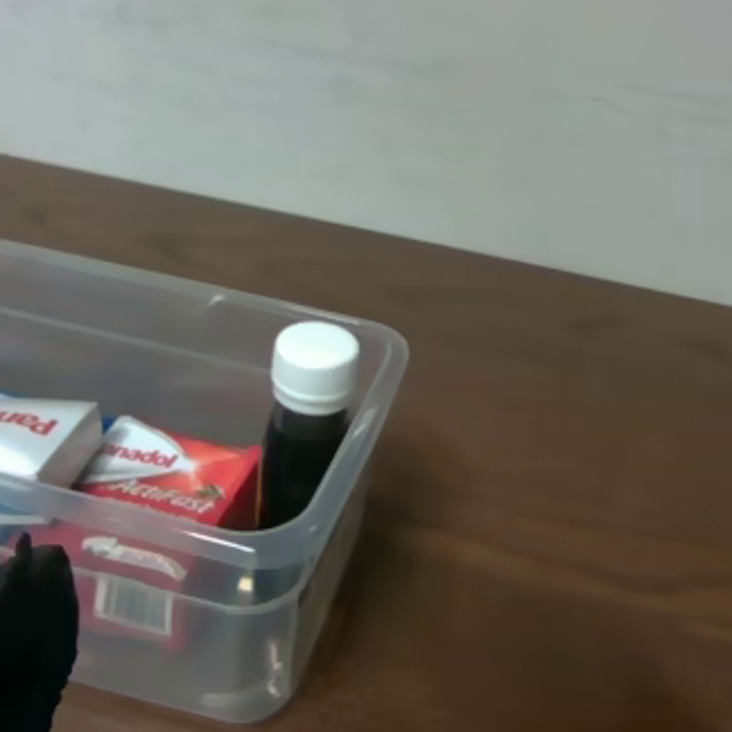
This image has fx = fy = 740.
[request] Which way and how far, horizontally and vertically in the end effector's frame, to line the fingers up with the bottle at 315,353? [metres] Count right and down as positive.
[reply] -0.042, 0.036
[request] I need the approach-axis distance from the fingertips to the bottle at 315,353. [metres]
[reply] 0.154
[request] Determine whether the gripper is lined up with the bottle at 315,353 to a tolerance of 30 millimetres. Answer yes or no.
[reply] No
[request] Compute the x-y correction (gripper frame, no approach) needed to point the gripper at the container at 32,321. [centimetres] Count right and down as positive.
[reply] -19.1, 6.2
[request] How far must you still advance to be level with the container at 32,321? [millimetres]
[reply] 242
